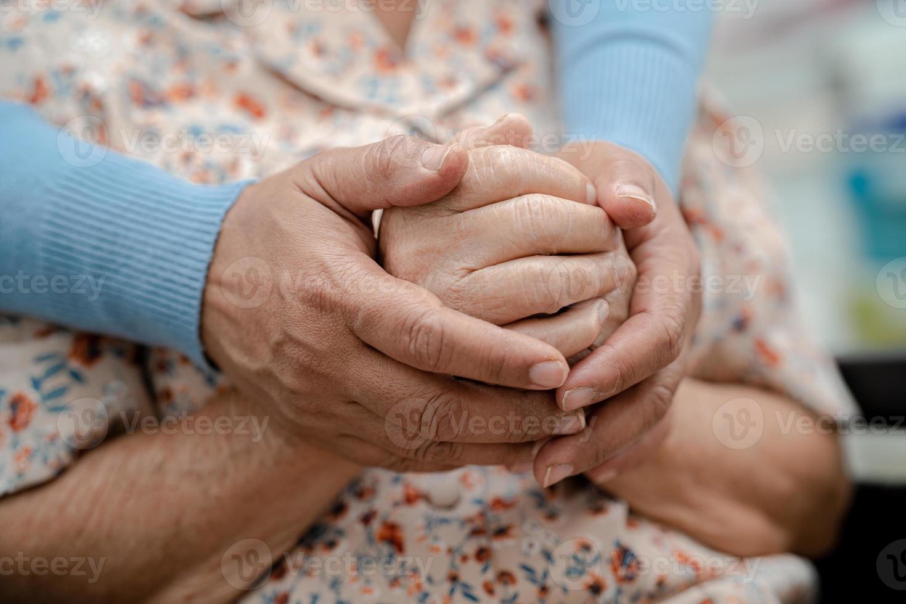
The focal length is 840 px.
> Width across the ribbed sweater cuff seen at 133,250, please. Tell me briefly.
About 0.088 m across.
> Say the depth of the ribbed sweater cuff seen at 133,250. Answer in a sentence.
I'd estimate 0.310 m.
